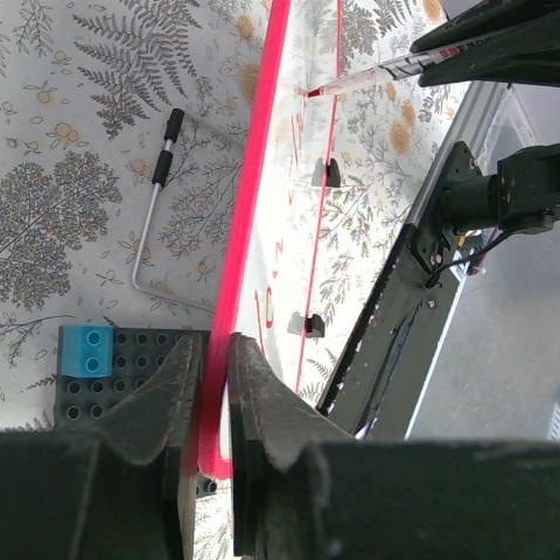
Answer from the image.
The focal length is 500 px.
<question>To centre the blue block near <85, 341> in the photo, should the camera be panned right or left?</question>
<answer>left</answer>
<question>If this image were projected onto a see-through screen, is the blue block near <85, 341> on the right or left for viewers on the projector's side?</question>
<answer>left</answer>
